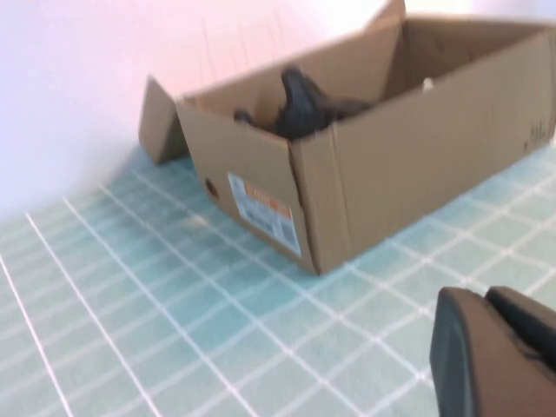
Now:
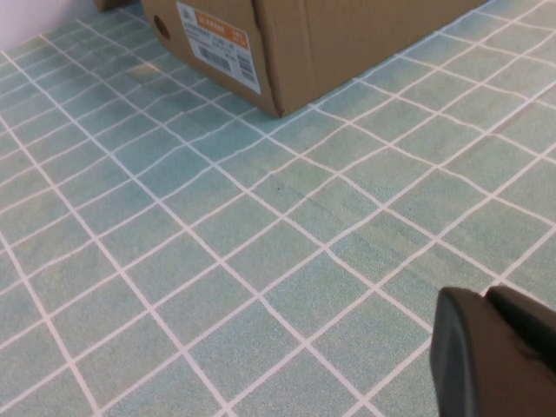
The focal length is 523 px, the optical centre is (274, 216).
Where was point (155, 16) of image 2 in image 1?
[207, 179]
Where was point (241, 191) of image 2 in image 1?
[283, 352]
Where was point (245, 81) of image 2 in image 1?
[287, 243]
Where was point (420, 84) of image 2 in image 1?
[448, 249]
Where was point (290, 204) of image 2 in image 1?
[330, 368]
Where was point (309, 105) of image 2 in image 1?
[345, 263]
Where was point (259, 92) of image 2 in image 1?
[300, 255]
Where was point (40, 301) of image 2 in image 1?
out of view
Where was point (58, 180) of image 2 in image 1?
[112, 331]
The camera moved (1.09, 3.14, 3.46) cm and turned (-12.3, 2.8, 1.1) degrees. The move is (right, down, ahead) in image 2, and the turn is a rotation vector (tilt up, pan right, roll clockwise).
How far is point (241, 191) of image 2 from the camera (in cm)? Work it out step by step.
Same point in image 1: (283, 352)
Lens distortion: small
With the camera's turn undone = (283, 352) rotated by (12.3, -2.8, -1.1) degrees = (259, 237)
Disparity in y = 237 - 191 = 46 px
Pixels from centre = 237 - 216 = 21 px
Depth = (focal length * move down - pixels from centre * move ahead) / disparity = (523 * 3.14 - 21 * 3.46) / 46 = (1642.22 - 72.66) / 46 = 1569.56 / 46 = 34.1 cm
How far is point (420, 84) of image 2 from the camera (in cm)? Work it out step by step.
Same point in image 1: (448, 249)
Lens distortion: small
With the camera's turn undone = (448, 249) rotated by (12.3, -2.8, -1.1) degrees = (421, 133)
Disparity in y = 133 - 84 = 49 px
Pixels from centre = 133 - 216 = -83 px
Depth = (focal length * move down - pixels from centre * move ahead) / disparity = (523 * 3.14 - (-83) * 3.46) / 49 = (1642.22 - (-287.18)) / 49 = 1929.4 / 49 = 39.4 cm
